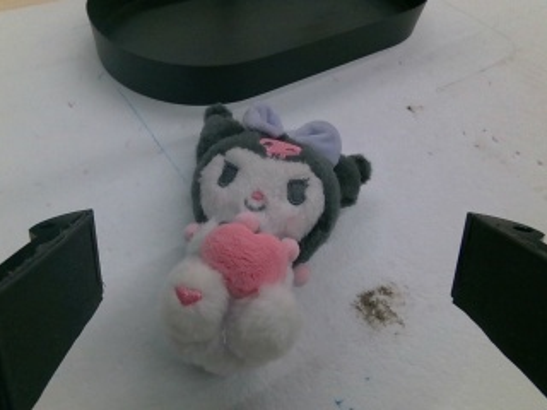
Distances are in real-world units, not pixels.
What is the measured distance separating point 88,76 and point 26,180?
9.5cm

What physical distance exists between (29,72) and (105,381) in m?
0.215

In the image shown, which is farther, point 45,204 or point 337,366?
point 45,204

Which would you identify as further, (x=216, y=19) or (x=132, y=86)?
(x=216, y=19)

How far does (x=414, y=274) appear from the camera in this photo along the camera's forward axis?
0.635ft

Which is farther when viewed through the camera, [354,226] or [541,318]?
[354,226]

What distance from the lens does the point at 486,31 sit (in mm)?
361

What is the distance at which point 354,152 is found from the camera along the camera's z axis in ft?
0.785

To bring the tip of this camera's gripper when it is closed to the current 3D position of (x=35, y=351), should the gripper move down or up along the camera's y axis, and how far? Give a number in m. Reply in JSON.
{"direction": "down", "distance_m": 0.018}

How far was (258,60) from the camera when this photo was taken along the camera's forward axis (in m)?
0.235

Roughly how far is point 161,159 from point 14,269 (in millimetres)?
159

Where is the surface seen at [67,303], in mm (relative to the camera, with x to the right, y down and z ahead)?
(-43, 21, 73)

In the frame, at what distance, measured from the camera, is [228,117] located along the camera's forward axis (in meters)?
0.196

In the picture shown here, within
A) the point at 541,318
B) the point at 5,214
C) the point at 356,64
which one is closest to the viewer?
the point at 541,318

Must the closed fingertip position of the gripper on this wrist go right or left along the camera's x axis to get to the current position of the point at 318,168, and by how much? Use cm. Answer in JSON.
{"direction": "right", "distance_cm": 1.9}

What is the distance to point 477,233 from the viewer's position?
9.2 centimetres

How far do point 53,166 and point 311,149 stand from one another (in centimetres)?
14.4

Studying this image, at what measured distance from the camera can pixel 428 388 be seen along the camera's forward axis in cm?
16.2

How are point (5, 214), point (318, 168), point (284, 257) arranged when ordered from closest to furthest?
point (284, 257) < point (318, 168) < point (5, 214)

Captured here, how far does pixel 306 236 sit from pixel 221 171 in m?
0.044

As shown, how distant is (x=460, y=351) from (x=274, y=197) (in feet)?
0.367

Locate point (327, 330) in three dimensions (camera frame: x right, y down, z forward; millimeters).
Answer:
(24, 56, 169)

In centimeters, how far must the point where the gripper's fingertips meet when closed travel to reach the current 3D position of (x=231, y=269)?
2.0

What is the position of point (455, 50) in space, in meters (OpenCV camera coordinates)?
(0.156, -0.133, 0.333)

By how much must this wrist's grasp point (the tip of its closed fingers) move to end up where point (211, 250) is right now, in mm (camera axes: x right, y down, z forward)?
(-20, 8, 9)

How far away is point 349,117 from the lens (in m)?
0.260

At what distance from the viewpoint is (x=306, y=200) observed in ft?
0.485
